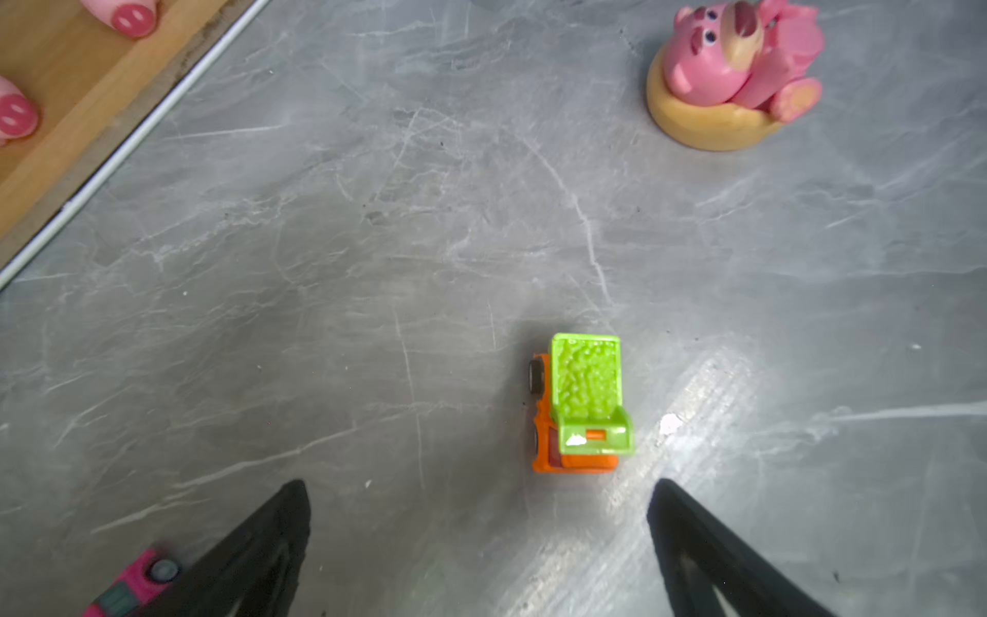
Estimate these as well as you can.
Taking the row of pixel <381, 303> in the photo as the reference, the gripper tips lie below it.
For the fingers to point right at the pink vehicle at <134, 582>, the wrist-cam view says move down.
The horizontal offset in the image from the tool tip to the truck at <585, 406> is 4cm right.
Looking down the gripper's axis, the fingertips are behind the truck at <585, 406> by 3cm.
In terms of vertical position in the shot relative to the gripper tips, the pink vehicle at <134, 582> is further down.
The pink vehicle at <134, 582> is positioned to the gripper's left.
